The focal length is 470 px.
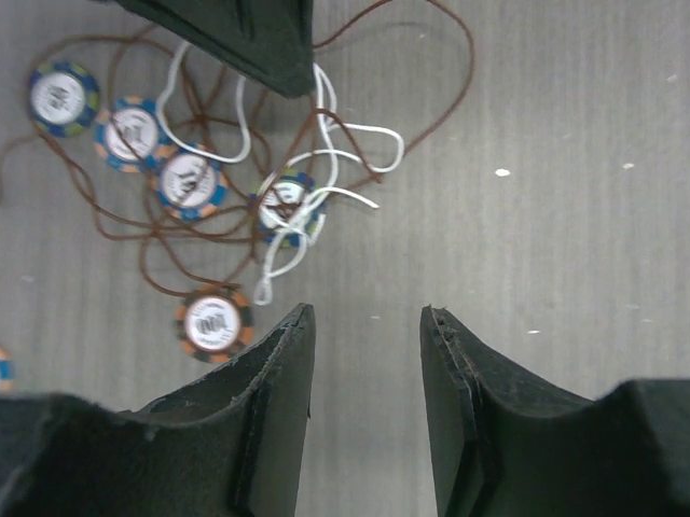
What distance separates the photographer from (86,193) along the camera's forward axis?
0.844 ft

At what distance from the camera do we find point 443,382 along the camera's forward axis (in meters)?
0.099

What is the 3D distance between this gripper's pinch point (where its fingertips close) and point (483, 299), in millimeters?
98

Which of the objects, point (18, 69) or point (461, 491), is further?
point (18, 69)

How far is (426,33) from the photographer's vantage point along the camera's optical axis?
0.776 ft

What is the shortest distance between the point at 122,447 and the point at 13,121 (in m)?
0.289

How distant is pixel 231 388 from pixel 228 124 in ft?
0.629

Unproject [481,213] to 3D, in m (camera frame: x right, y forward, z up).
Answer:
(0.069, 0.229, 0.022)

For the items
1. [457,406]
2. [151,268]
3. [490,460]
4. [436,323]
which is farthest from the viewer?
[151,268]

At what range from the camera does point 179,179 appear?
24.8cm

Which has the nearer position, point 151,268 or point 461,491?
point 461,491

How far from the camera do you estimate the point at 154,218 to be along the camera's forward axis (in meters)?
0.251

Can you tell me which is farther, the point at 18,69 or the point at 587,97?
the point at 18,69

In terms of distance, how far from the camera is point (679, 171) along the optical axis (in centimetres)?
21.6

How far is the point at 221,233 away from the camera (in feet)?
0.798

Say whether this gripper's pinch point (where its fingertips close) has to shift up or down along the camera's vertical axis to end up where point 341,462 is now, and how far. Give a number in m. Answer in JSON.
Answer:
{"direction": "down", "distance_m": 0.083}

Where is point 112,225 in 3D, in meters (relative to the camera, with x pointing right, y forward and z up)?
(-0.121, 0.255, 0.017)

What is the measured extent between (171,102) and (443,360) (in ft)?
0.713

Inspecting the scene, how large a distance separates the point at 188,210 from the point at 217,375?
0.171 m

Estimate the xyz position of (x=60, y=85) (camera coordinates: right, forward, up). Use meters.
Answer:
(-0.151, 0.260, 0.092)

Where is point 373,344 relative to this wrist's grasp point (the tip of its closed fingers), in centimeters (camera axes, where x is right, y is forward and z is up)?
(0.5, 8.4, -2.4)

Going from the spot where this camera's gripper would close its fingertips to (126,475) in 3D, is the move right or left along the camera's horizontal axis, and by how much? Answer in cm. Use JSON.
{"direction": "left", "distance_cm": 2.8}

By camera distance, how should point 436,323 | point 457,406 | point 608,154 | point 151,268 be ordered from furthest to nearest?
point 151,268
point 608,154
point 436,323
point 457,406

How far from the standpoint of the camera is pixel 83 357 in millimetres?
253

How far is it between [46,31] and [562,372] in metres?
0.325

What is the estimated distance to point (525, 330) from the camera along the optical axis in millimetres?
223

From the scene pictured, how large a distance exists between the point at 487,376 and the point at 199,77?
228mm
